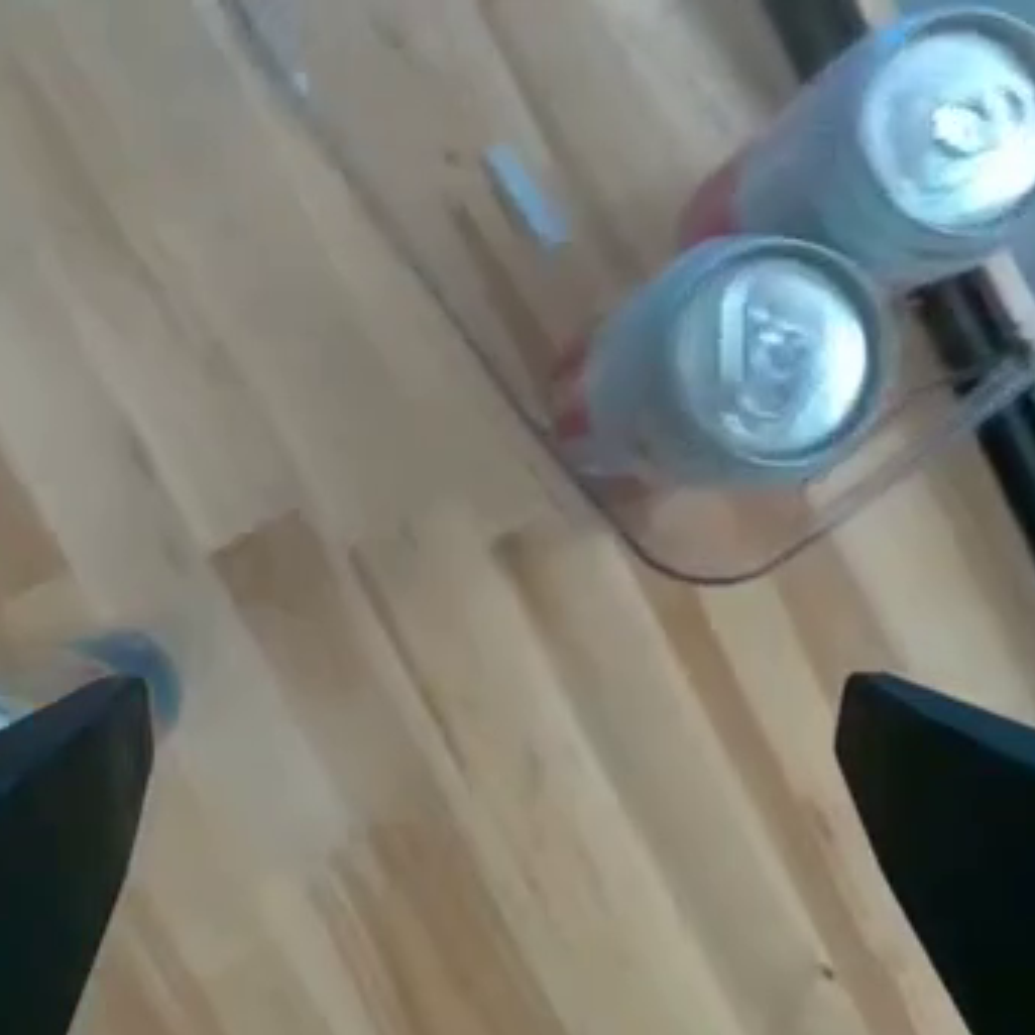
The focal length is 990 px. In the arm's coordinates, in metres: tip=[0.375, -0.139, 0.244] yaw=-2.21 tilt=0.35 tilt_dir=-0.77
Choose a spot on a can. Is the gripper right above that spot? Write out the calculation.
Can: pixel (912, 155)
Going straight down, the gripper lands at: (413, 593)
Error right in the image: about 0.114 m
Error up in the image: about 0.113 m
Image right, in the arm's axes = (cos(yaw), sin(yaw)) = (cos(-2.21), sin(-2.21)) = (-0.597, -0.803)
Image up, in the arm's axes = (-sin(yaw), cos(yaw)) = (0.803, -0.597)
Move = error right * image right + error up * image up = 0.114 * (-0.597, -0.803) + 0.113 * (0.803, -0.597) = (0.023, -0.159) m
Goal = tip + move = (0.375, -0.139) + (0.023, -0.159) = (0.398, -0.298) m
Length of the move = sqrt(0.023^2 + (-0.159)^2) = 0.161 m
Lined up (within 0.02 m)? 0.161 >= 0.02, so no
